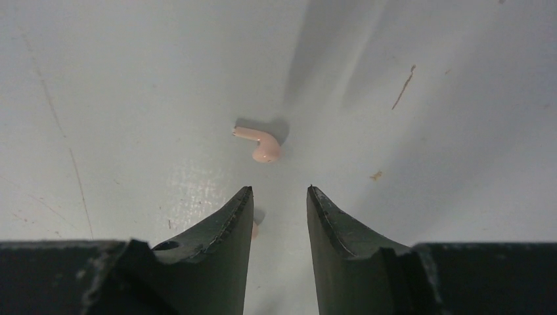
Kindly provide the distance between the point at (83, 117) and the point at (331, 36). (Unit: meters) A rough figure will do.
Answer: approximately 0.16 m
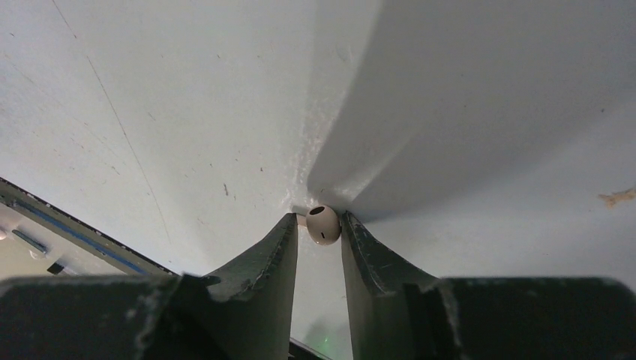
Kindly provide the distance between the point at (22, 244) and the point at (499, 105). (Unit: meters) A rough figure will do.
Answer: approximately 1.00 m
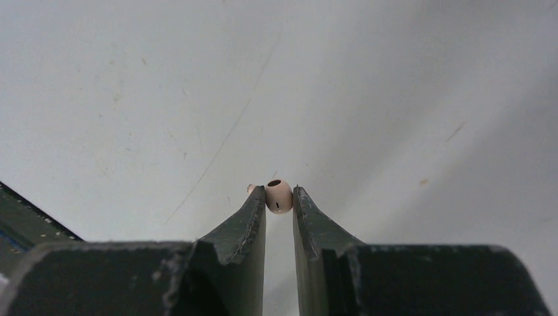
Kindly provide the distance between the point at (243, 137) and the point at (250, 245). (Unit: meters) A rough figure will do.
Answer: approximately 0.25 m
